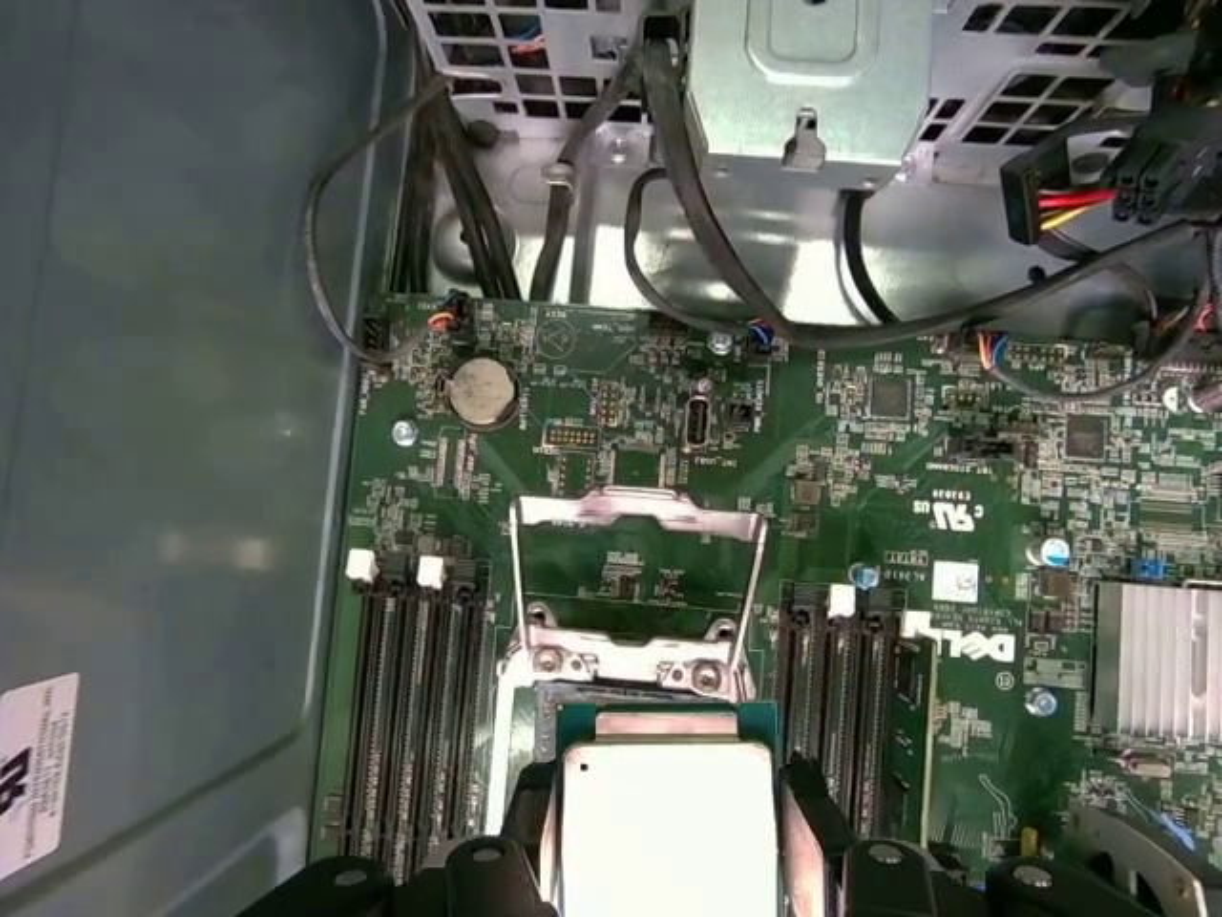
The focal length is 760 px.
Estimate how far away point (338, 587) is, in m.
0.229
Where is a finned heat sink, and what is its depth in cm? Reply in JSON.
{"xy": [1156, 660], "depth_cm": 20.9}
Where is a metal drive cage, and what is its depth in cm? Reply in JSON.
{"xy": [802, 79], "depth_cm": 15.1}
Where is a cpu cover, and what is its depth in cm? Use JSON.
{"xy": [640, 512], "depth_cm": 22.3}
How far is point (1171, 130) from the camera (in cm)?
14.2
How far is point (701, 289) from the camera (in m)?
0.247
